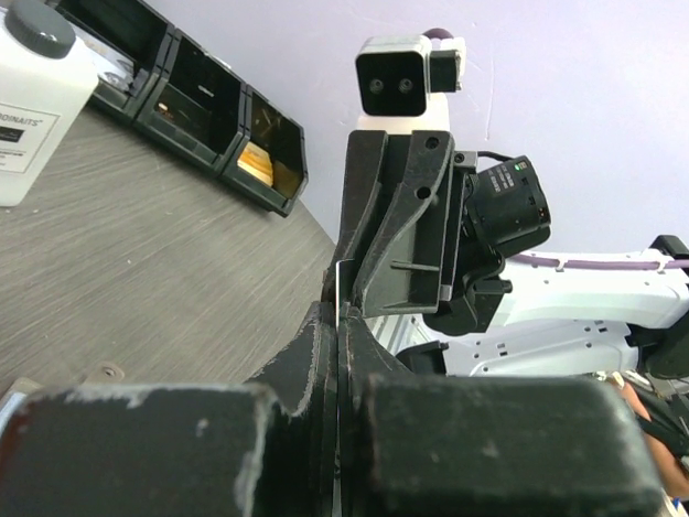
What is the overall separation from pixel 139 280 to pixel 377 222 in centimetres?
30.9

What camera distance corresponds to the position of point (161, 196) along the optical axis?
0.516 m

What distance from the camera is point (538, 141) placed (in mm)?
668

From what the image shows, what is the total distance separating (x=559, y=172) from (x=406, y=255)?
56.0 centimetres

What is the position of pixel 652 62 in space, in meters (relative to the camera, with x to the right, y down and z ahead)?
(0.424, -0.271, 0.590)

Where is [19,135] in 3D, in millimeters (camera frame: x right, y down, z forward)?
(-233, -88, 307)

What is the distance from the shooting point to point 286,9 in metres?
0.697

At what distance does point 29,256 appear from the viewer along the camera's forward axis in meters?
0.364

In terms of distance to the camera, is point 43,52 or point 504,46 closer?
point 43,52

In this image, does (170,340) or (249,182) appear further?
(249,182)

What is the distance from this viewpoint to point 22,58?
26.4 cm

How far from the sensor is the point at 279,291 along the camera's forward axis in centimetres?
59.0

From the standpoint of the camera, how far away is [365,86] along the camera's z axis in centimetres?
26.3

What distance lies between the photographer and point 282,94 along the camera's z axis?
2.452ft

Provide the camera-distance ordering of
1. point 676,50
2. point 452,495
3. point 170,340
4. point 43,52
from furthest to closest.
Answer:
point 676,50, point 170,340, point 43,52, point 452,495

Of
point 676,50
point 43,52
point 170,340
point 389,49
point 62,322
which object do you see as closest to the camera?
point 389,49

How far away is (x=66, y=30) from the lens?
278mm

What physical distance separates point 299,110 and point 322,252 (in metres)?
0.250

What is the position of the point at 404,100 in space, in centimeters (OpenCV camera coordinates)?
(3.6, -9.6, 26.2)

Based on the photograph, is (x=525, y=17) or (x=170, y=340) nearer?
(x=170, y=340)

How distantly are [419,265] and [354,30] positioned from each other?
22.62 inches

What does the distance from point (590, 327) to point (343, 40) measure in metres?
0.549

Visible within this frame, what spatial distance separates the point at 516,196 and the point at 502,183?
1.4 centimetres
